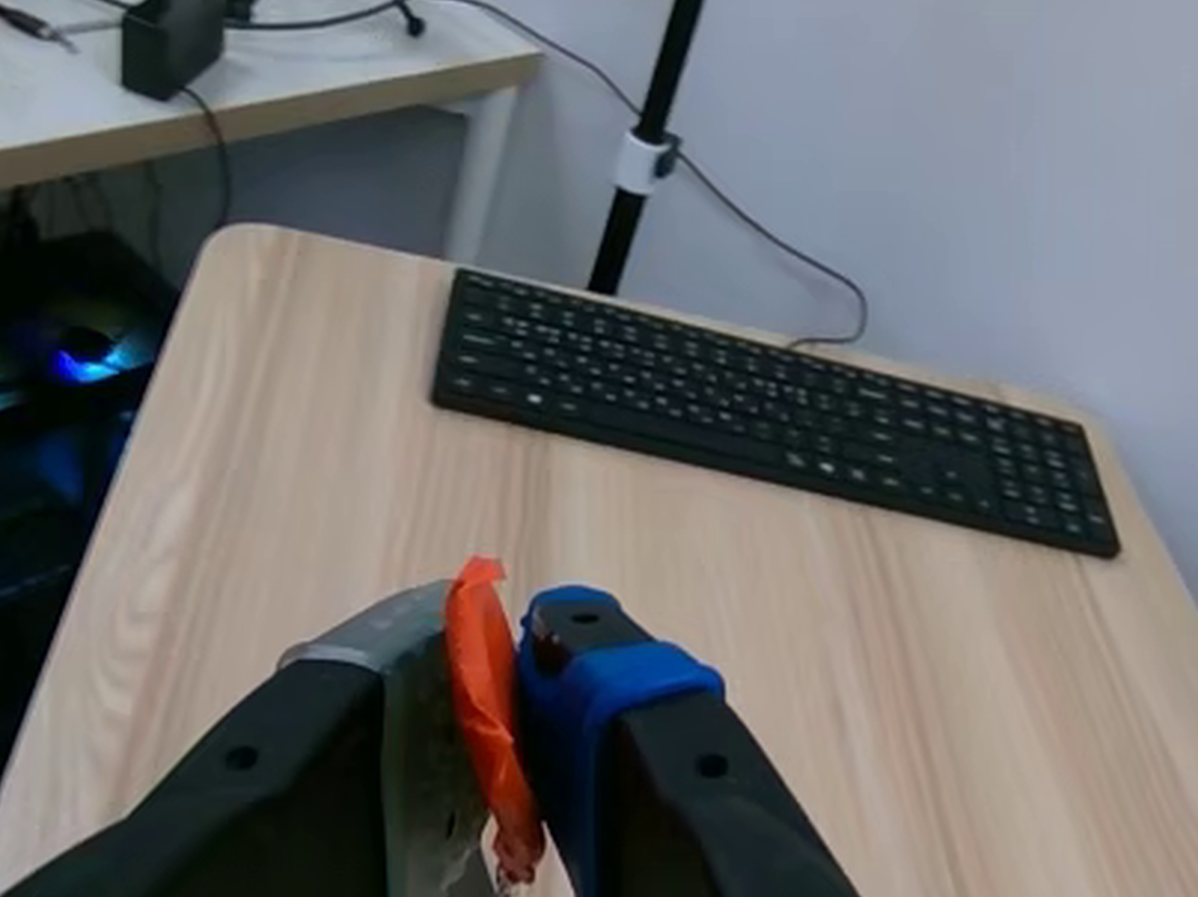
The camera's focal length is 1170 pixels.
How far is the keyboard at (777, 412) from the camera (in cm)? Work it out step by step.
Real size ~ 40.7 cm
Endpoints: (440, 335), (1100, 486)
Size in pixels = sqrt((1100 - 440)**2 + (486 - 335)**2) = 677 px
Distance from the camera = focal length * real size / size in pixels = 1170 * 40.7 / 677 = 70.3 cm
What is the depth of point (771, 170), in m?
0.876
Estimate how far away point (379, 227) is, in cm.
109.7
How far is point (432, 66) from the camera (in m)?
0.882
